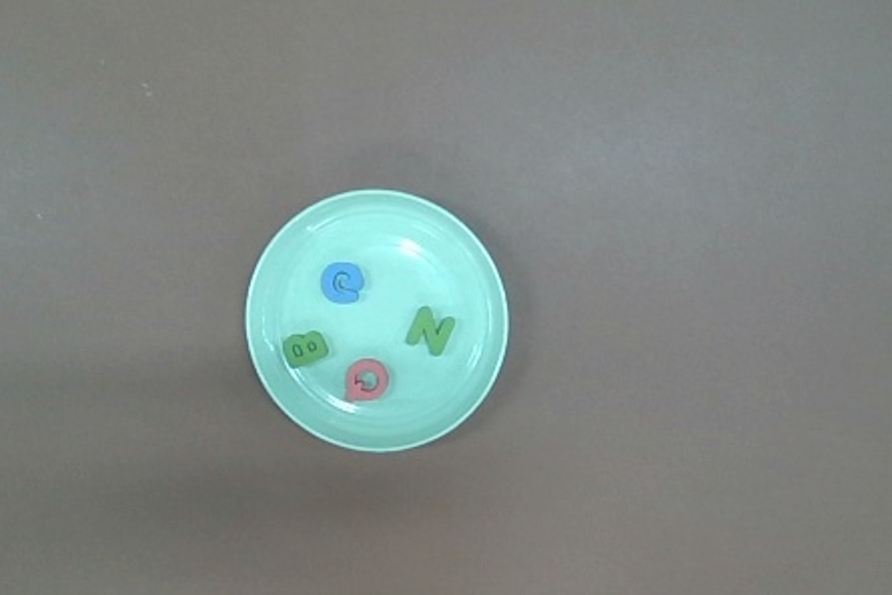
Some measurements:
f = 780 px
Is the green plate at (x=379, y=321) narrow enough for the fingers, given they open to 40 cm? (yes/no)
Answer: yes
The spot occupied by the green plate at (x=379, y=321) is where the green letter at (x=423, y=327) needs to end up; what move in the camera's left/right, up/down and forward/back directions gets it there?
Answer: left by 3.5 cm / up by 0.5 cm / forward by 0.1 cm
